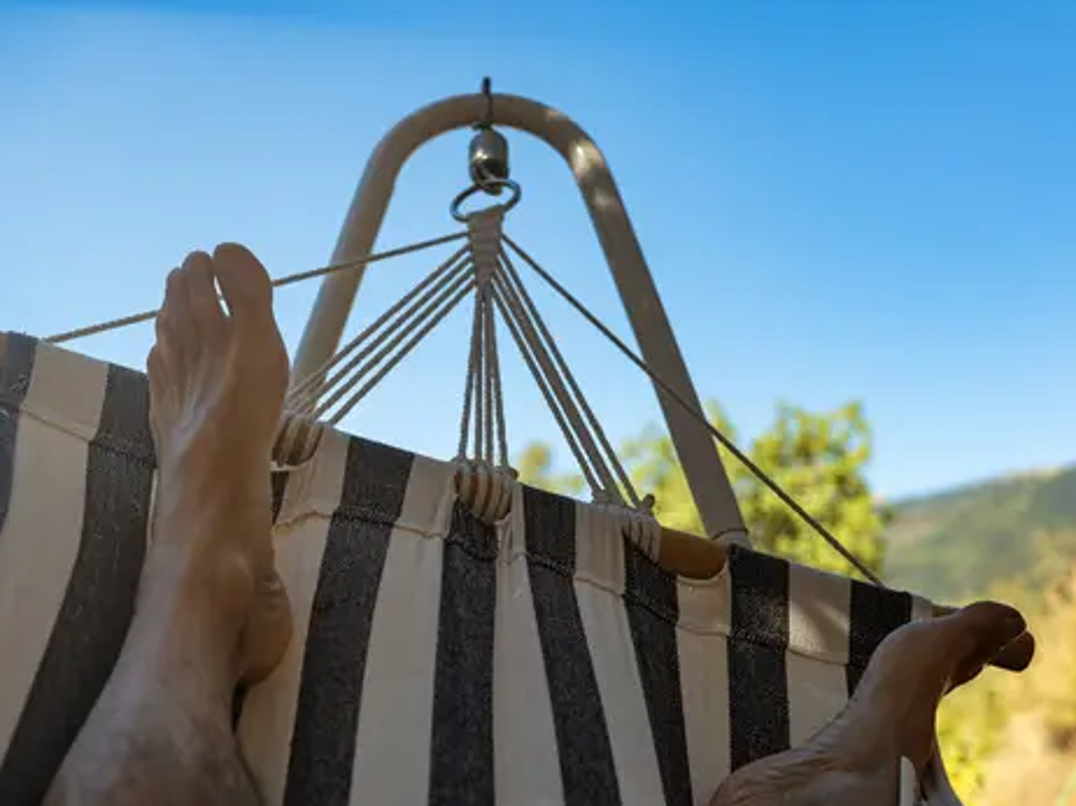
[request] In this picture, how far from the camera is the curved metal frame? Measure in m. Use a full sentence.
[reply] The camera's distance to the curved metal frame comes out to 1.8 m.
